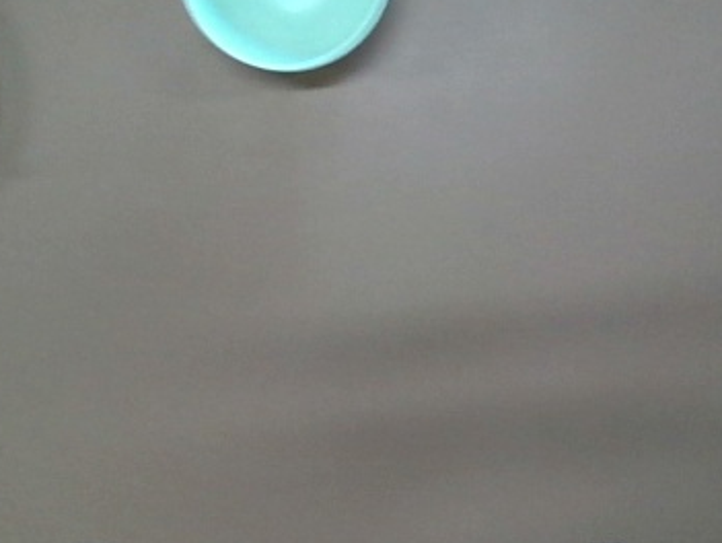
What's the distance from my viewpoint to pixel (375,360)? 585 millimetres
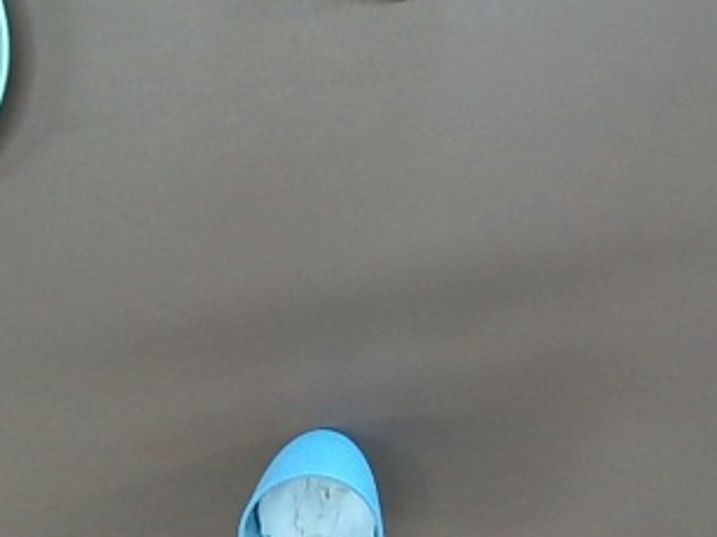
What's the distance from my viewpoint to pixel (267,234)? 568 millimetres
